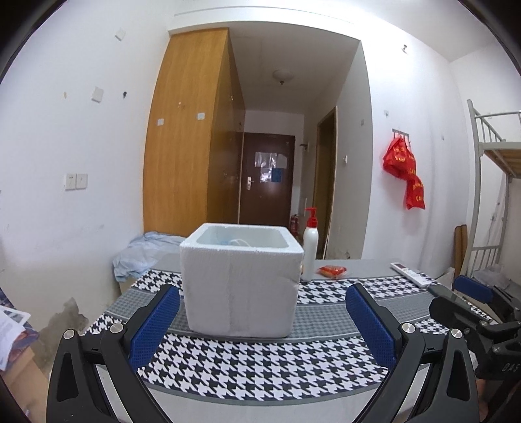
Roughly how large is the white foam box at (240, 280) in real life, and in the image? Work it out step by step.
Physical size ~ 17.3 cm
Endpoints: (181, 278), (299, 283)
Size in the image = sqrt((299 - 181)**2 + (283 - 278)**2) = 118 px
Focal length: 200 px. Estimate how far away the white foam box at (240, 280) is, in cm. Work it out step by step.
Depth = focal length * physical size / size in the image = 200 * 17.3 / 118 = 29.3 cm
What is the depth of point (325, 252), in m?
2.34
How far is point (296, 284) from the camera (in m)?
0.29
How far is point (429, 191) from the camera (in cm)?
137.4
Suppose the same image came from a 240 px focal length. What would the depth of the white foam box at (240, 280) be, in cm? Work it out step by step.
Depth = focal length * physical size / size in the image = 240 * 17.3 / 118 = 35.2 cm
